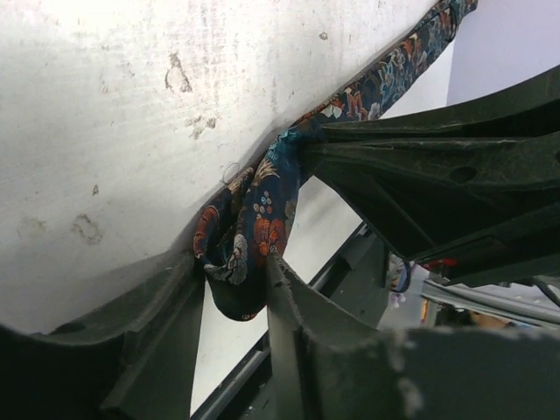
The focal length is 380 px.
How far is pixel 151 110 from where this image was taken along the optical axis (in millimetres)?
121

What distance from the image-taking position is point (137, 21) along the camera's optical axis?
11.0 centimetres

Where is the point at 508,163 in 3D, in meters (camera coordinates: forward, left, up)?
(0.143, -0.081, 0.017)

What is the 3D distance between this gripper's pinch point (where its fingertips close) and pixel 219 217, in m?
0.017

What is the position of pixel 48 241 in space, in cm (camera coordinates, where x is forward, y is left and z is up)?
(9.7, 6.3, -0.8)

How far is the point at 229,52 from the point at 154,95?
44mm

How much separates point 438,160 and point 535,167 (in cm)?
3.4

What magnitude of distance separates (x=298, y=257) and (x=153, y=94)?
0.152 meters

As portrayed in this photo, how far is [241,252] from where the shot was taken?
138 millimetres

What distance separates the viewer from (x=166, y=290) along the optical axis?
0.317 ft

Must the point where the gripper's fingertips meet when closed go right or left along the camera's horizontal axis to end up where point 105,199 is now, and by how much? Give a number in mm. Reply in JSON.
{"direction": "left", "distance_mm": 34}

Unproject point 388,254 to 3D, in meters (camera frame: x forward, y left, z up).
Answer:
(0.458, -0.126, -0.052)

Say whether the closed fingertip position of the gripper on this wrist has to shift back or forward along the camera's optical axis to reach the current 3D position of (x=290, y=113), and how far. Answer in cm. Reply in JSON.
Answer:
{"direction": "forward", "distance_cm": 5.4}

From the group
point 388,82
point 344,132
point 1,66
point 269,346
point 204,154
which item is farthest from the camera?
point 388,82

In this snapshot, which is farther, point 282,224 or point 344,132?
point 344,132

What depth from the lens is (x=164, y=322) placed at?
0.266 ft

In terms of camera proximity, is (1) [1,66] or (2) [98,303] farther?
(2) [98,303]

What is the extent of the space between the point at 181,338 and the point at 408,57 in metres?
0.313

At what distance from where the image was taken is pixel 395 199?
0.603ft

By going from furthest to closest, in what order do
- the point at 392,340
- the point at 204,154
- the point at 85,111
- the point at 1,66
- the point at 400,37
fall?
1. the point at 400,37
2. the point at 204,154
3. the point at 85,111
4. the point at 1,66
5. the point at 392,340

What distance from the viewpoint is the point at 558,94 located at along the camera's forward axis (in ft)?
0.484

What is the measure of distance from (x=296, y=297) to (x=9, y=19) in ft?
0.306

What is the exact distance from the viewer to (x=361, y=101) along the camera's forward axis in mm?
254

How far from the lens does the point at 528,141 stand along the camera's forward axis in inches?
5.61

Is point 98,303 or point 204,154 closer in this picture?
point 98,303

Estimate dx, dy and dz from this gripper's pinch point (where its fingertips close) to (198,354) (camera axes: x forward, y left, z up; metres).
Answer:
(0.020, 0.018, -0.047)

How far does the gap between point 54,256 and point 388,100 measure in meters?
0.266
